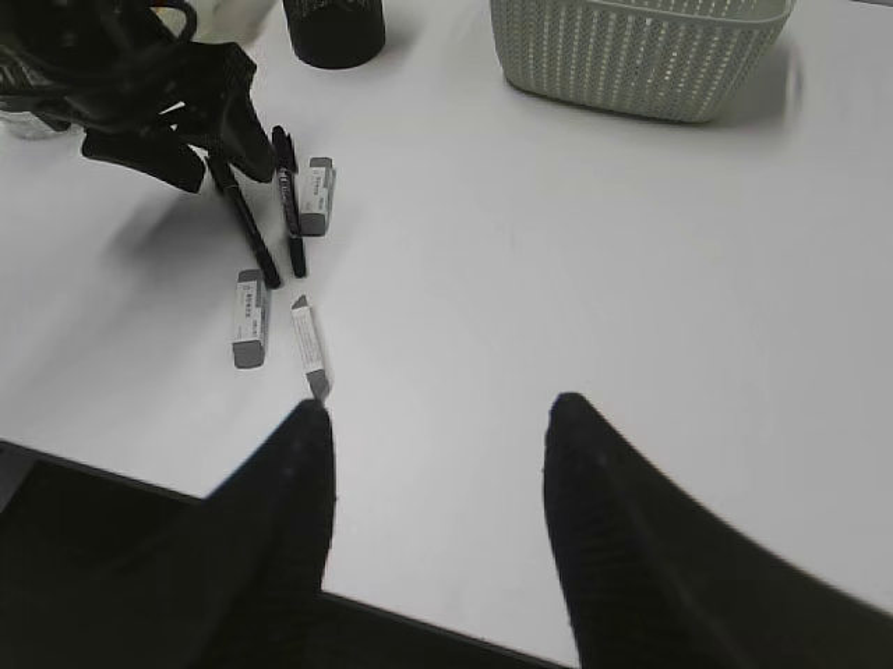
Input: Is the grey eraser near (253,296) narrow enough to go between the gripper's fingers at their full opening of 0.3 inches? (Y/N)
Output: N
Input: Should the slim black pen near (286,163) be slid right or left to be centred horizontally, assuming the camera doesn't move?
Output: right
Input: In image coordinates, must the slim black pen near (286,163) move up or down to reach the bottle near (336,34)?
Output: up
